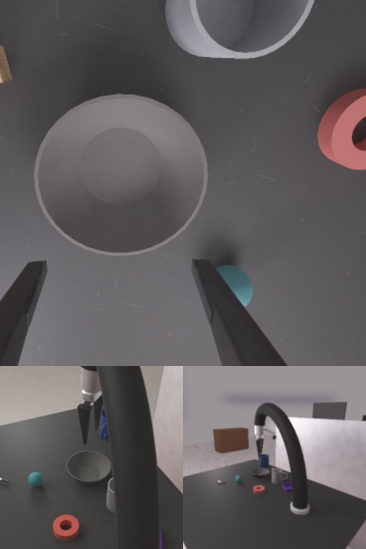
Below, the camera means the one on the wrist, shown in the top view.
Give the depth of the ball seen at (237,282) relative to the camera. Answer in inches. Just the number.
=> 12.1
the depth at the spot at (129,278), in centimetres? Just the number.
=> 32.5
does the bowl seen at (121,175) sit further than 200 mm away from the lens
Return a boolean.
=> true
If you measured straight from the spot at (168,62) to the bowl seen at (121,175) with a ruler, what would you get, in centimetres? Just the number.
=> 10.1
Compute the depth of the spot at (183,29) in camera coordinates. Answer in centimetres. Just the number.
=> 20.4
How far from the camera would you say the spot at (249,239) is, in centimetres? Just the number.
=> 33.5
